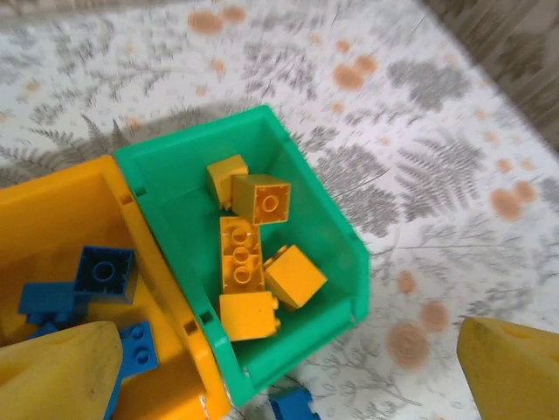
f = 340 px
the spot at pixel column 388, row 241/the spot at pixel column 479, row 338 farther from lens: spot at pixel column 388, row 241
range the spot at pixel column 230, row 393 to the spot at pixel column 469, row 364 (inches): 6.4
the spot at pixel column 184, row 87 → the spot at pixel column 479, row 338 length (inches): 13.7
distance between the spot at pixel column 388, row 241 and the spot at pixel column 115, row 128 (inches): 11.1
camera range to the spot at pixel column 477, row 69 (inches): 19.3
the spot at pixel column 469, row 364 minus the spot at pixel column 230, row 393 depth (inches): -4.8
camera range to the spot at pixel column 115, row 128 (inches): 12.4
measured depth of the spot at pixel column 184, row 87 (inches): 13.9
